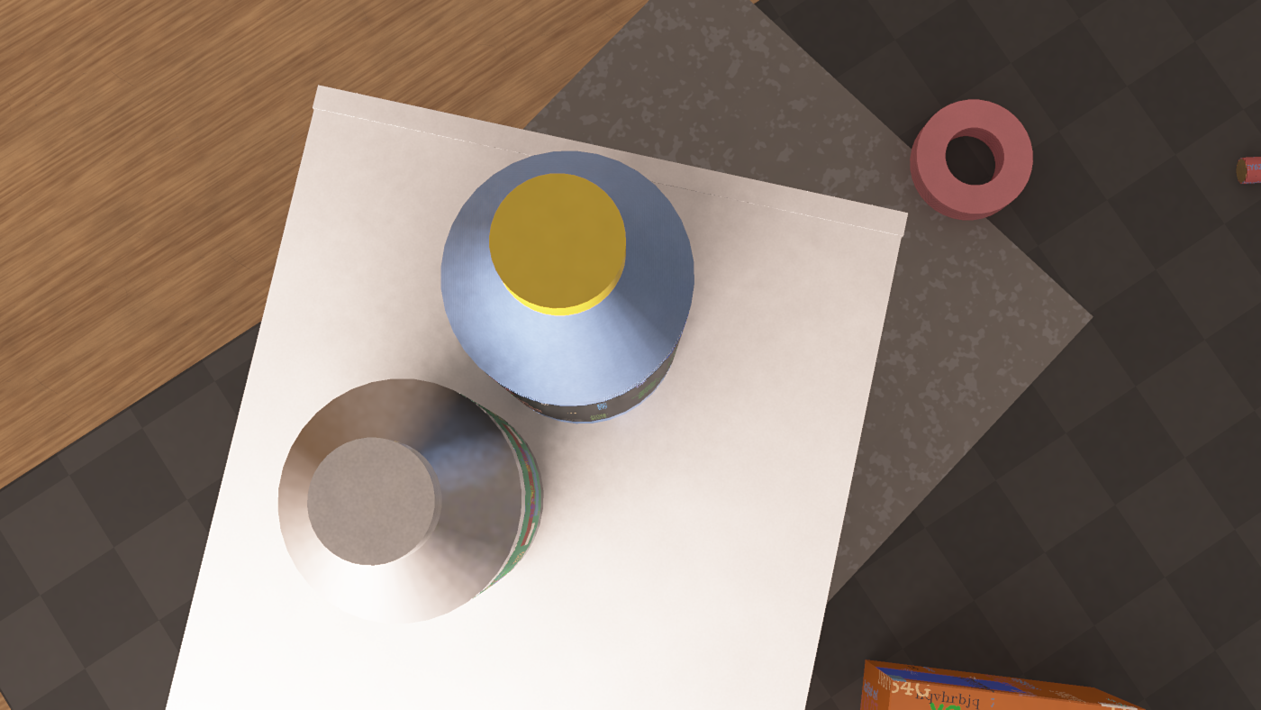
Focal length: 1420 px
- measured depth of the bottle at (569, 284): 31.0cm
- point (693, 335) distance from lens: 47.6cm
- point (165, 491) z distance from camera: 77.2cm
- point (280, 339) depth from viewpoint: 47.6cm
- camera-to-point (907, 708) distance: 68.4cm
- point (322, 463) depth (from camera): 33.5cm
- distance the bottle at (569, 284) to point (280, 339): 19.6cm
